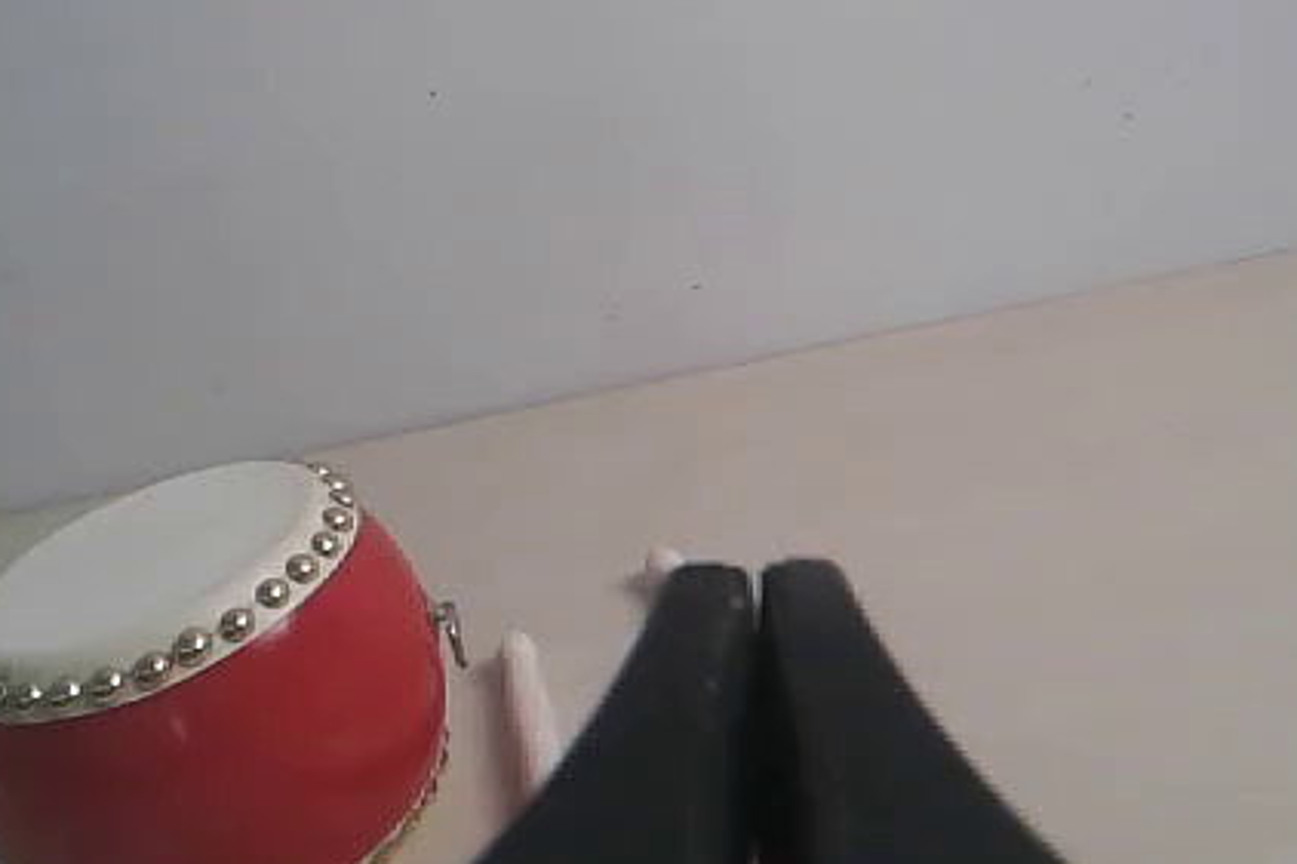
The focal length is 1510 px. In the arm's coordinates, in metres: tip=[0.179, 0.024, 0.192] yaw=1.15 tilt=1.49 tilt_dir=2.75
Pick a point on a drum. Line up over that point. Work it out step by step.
Drum: at (198, 730)
Going straight down, the gripper lands: below the image
Offset right in the image ~ -0.195 m
Offset up in the image ~ 0.225 m
Image right, in the arm's axes = (cos(yaw), sin(yaw)) = (cos(1.15), sin(1.15)) = (0.408, 0.913)
Image up, in the arm's axes = (-sin(yaw), cos(yaw)) = (-0.913, 0.408)
Move = offset right * image right + offset up * image up = -0.195 * (0.408, 0.913) + 0.225 * (-0.913, 0.408) = (-0.285, -0.086) m
Target = tip + move = (0.179, 0.024) + (-0.285, -0.086) = (-0.106, -0.062) m
Length of the move = sqrt((-0.285)**2 + (-0.086)**2) = 0.298 m
Lined up to begin with (within 0.02 m)? 0.298 >= 0.02, so no
